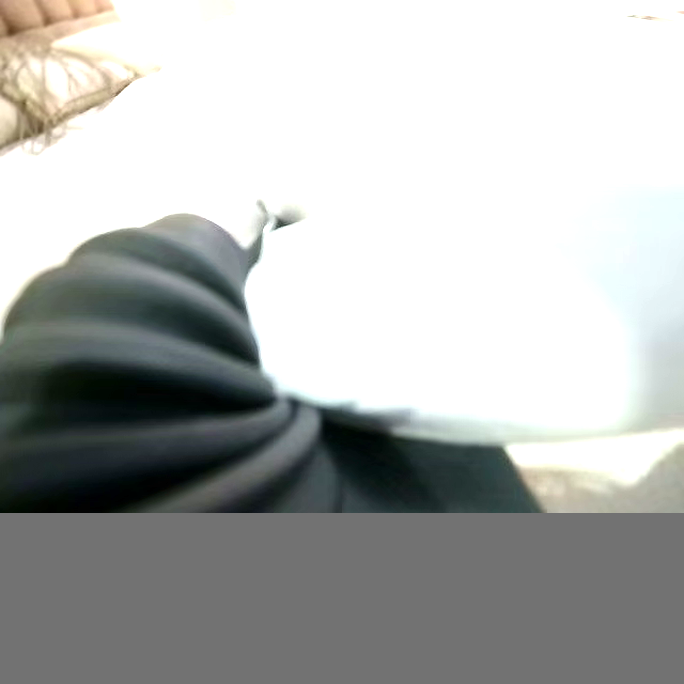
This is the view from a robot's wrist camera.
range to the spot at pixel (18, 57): 80.9cm
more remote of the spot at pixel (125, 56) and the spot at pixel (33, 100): The spot at pixel (125, 56)
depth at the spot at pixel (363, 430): 6.1cm
